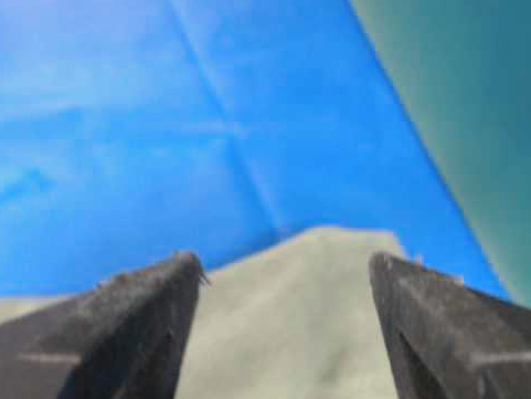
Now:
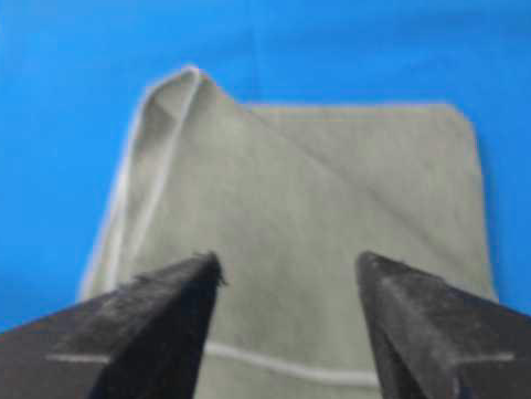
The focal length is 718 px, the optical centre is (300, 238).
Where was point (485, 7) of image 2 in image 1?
[100, 107]
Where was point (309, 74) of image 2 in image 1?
out of view
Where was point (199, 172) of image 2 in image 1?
out of view
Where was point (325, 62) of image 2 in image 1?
out of view
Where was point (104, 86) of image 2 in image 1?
out of view
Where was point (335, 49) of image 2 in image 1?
out of view
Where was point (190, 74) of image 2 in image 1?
out of view
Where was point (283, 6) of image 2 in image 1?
out of view
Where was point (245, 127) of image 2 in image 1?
out of view
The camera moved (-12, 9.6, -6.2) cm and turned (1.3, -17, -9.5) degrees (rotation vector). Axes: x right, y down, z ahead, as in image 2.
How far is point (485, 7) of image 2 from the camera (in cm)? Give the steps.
Same point in image 1: (100, 107)
Lens distortion: small
Without the rotation = (100, 107) rotated by (-1.3, 17, 9.5) degrees = (339, 115)
Parallax in x = 339 - 485 = -146 px
Pixels from centre = 339 - 300 = 39 px
Depth = (focal length × move right - pixels from centre × move ahead) / parallax = (718 × (-12) - 39 × (-6.2)) / (-146) = (-8616 - (-241.8)) / (-146) = -8374.2 / (-146) = 57.4 cm
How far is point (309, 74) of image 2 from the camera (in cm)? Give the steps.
Same point in image 1: out of view, so can't triangulate
Estimated depth ≈ 53.7 cm
